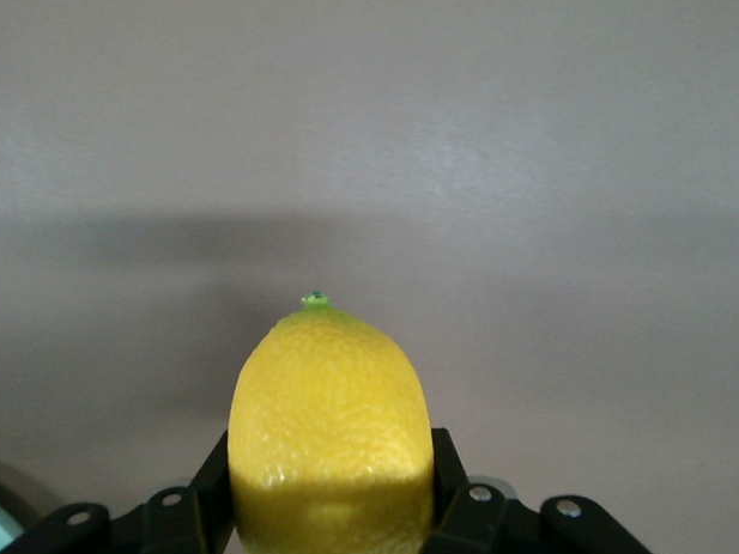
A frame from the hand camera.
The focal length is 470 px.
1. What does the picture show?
A yellow lemon with a greenish tip is held between the black fingers of a gripper, in front of a plain grey surface.
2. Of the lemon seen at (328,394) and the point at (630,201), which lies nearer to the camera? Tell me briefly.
I'd say the lemon seen at (328,394).
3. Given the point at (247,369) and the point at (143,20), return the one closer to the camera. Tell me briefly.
The point at (247,369) sits closer.
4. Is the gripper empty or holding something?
It is holding something between its fingers.
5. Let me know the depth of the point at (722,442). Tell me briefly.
Roughly 31 centimeters from the viewpoint.
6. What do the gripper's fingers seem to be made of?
They seem to be made of black plastic with metal screws or pins.
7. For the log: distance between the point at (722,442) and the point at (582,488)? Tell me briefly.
roughly 10 centimeters
